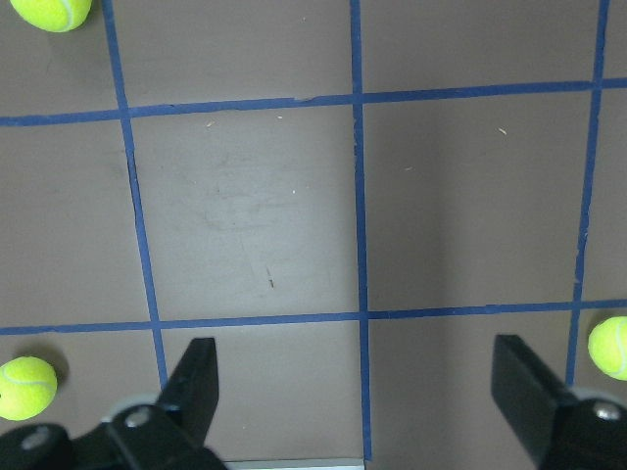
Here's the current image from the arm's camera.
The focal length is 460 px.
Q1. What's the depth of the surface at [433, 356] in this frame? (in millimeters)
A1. That's 536 mm.

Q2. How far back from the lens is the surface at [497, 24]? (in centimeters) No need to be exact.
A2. Estimated at 45 cm.

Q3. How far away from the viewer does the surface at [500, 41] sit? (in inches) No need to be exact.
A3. The depth is 18 in.

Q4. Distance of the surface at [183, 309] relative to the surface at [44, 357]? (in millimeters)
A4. Close to 183 mm.

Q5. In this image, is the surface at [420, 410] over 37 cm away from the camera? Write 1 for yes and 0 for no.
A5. 1

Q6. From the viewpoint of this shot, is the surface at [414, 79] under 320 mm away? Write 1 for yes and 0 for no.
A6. 0

